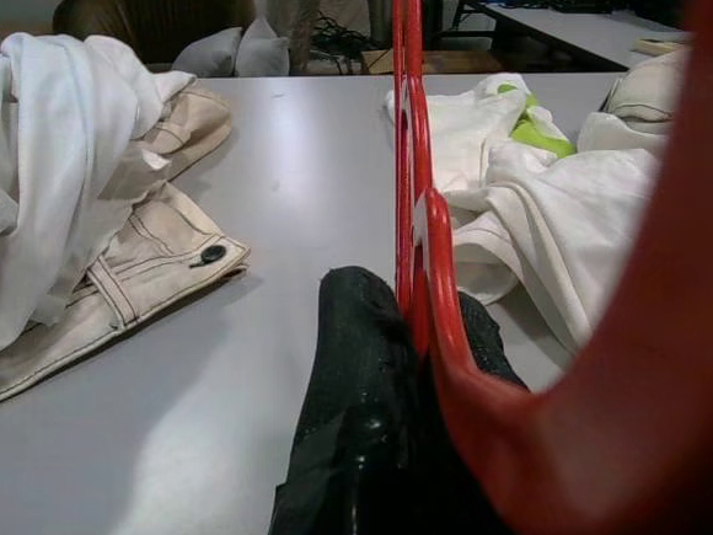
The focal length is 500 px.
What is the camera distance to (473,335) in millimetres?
76

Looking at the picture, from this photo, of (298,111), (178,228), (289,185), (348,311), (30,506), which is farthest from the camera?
(298,111)

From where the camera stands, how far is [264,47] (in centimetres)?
130.3

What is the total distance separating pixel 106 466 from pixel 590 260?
241 millimetres

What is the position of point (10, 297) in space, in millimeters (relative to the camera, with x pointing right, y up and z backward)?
(-157, -13, -230)

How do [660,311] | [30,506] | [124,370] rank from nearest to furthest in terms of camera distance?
[660,311] < [30,506] < [124,370]

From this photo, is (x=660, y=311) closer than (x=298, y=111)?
Yes

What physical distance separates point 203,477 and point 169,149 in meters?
0.302

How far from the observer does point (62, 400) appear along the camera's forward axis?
0.243 m

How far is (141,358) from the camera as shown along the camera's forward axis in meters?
0.265

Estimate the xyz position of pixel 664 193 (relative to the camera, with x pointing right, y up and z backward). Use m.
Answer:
(0.035, 0.008, -0.056)

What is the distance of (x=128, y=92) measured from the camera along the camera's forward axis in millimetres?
310

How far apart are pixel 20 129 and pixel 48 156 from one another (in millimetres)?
19

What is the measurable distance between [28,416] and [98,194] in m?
0.117

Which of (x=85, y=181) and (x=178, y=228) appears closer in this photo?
(x=85, y=181)

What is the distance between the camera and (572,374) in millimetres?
66

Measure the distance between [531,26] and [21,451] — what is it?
45.85 inches

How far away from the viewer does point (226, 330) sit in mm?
283

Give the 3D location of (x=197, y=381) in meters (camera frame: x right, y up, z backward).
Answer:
(-0.080, -0.058, -0.252)

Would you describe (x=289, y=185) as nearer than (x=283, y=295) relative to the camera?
No

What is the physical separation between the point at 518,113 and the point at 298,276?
0.337 meters

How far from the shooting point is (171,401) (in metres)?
0.243

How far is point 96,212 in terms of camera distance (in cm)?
28.4
